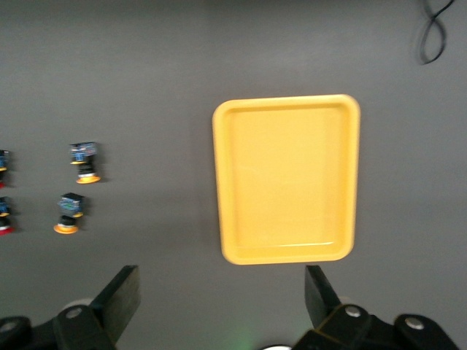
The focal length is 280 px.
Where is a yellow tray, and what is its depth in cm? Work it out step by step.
Position in the image: (286, 149)
Edge pixels: (285, 98), (293, 262)
Span in pixels = √((293 − 285)² + (262 − 98)²) = 164 px
Real span ≈ 33.3 cm
Depth = focal length × real span / span in pixels = 280 × 33.3 / 164 = 56.9 cm
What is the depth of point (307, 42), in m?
0.51
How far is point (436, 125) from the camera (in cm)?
54.1
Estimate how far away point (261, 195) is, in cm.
58.1
